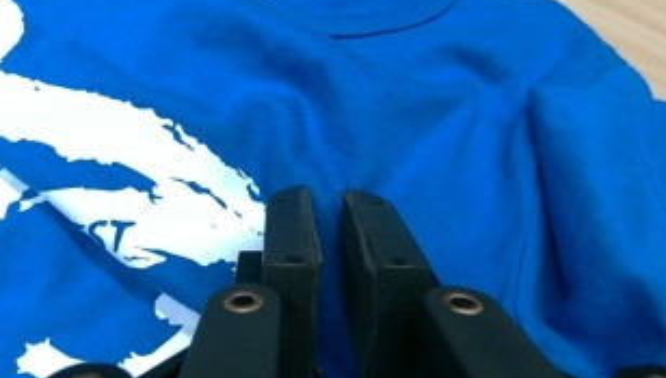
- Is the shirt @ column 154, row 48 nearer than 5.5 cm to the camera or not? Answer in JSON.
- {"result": false}
